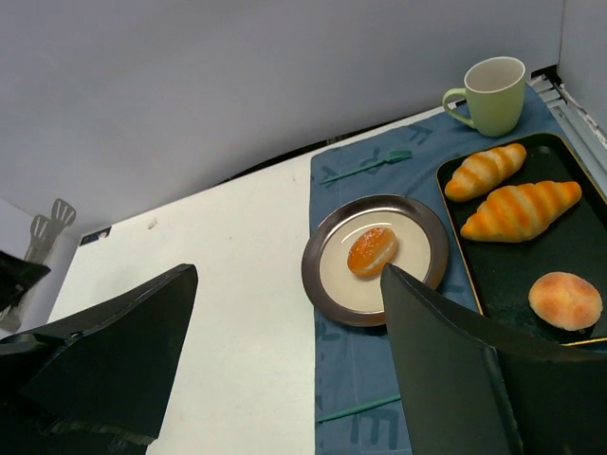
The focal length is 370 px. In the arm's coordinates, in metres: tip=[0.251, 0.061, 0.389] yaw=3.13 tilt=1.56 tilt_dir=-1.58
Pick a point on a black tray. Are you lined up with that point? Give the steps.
Black tray: at (531, 258)
Going straight down, the gripper lands at: (442, 434)
Gap right in the image ≈ 0.155 m
Gap up in the image ≈ 0.193 m
Image right, in the arm's axes = (cos(yaw), sin(yaw)) = (cos(3.13), sin(3.13)) = (-1.000, 0.012)
Image up, in the arm's axes = (-sin(yaw), cos(yaw)) = (-0.012, -1.000)
Move = gap right × image right + gap up × image up = 0.155 × (-1.000, 0.012) + 0.193 × (-0.012, -1.000) = (-0.157, -0.191) m
Target = tip + move = (0.251, 0.061) + (-0.157, -0.191) = (0.094, -0.130) m
Distance to move = √((-0.157)² + (-0.191)²) = 0.247 m
Lined up (within 0.02 m)? 0.247 ≥ 0.02, so no
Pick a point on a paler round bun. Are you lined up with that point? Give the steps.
Paler round bun: at (565, 300)
Going straight down, the gripper lands at: (442, 434)
Gap right in the image ≈ 0.162 m
Gap up in the image ≈ 0.113 m
Image right, in the arm's axes = (cos(yaw), sin(yaw)) = (cos(3.13), sin(3.13)) = (-1.000, 0.012)
Image up, in the arm's axes = (-sin(yaw), cos(yaw)) = (-0.012, -1.000)
Move = gap right × image right + gap up × image up = 0.162 × (-1.000, 0.012) + 0.113 × (-0.012, -1.000) = (-0.163, -0.111) m
Target = tip + move = (0.251, 0.061) + (-0.163, -0.111) = (0.088, -0.050) m
Distance to move = √((-0.163)² + (-0.111)²) = 0.197 m
Lined up (within 0.02 m)? 0.197 ≥ 0.02, so no
